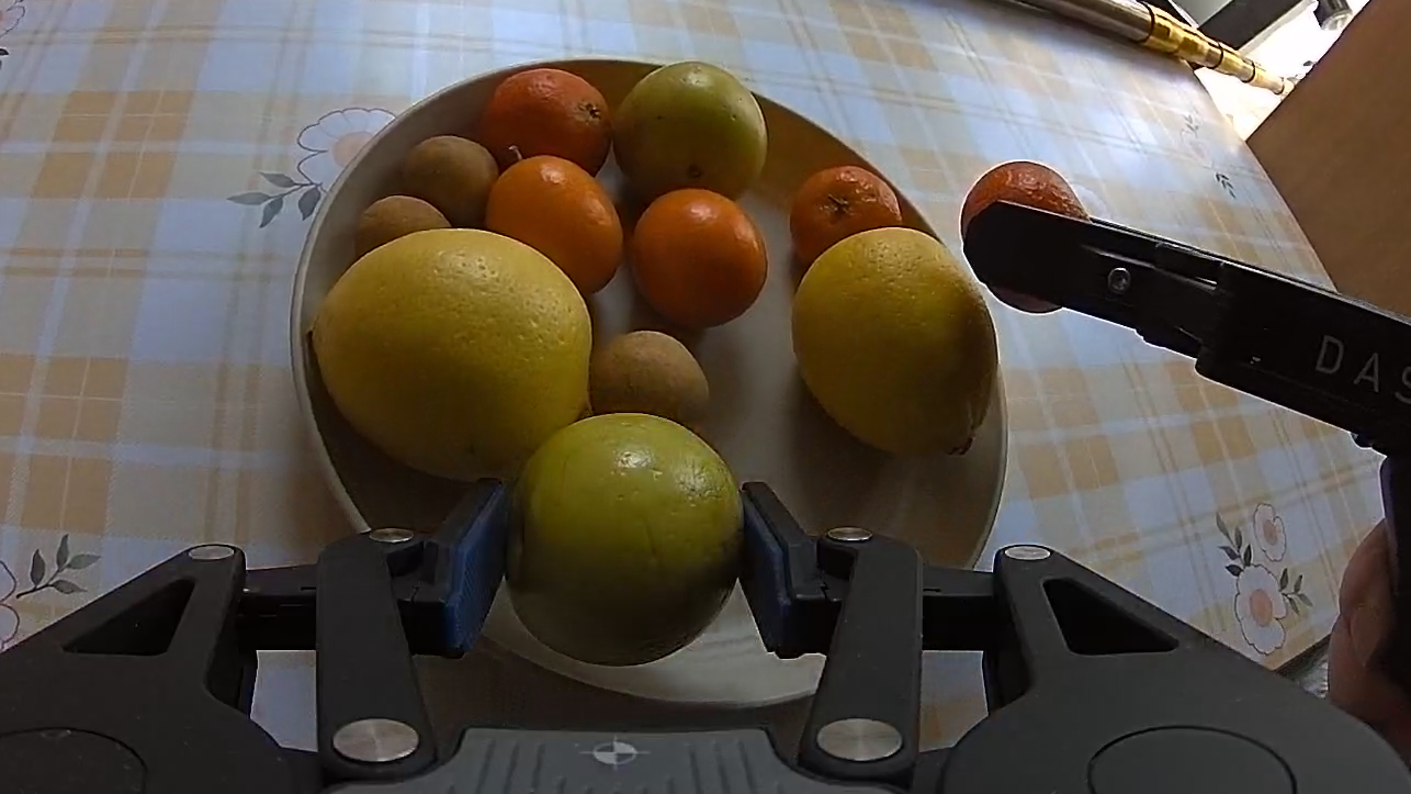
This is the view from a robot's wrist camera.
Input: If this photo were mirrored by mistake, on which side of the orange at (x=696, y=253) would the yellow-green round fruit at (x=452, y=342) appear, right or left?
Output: Right
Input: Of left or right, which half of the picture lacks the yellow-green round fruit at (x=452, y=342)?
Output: Right
